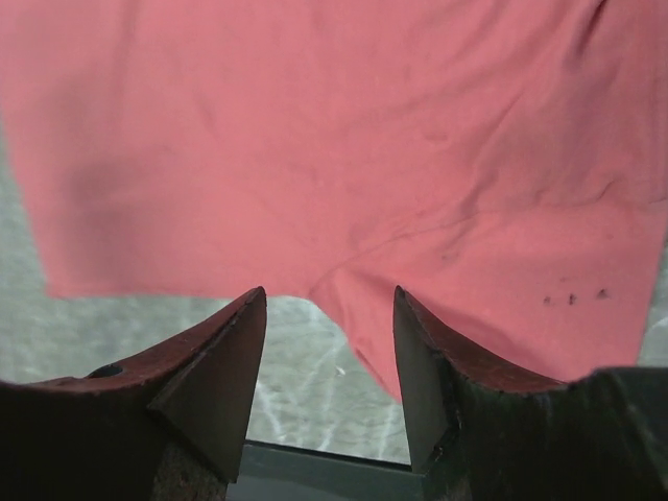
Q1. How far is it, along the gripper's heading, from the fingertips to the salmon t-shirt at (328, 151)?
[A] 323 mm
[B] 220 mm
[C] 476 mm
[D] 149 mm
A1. [D]

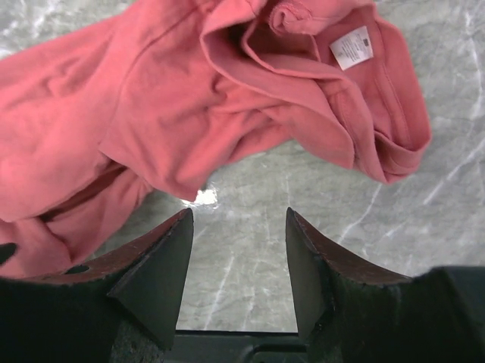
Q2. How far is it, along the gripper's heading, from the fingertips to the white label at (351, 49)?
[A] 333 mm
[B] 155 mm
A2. [B]

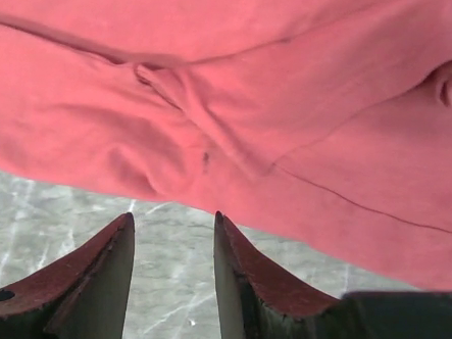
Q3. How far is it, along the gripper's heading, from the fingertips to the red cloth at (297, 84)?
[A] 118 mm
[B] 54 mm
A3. [A]

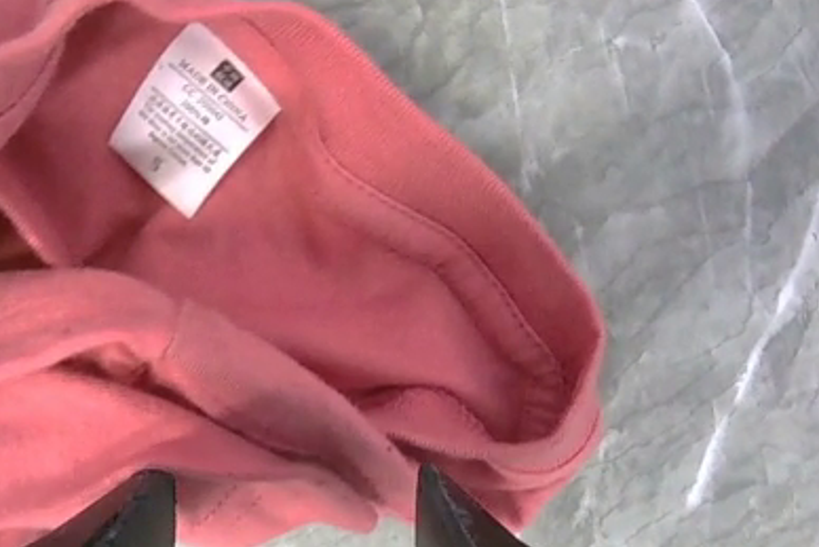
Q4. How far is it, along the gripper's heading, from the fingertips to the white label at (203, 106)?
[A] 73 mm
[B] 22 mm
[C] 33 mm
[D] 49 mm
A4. [A]

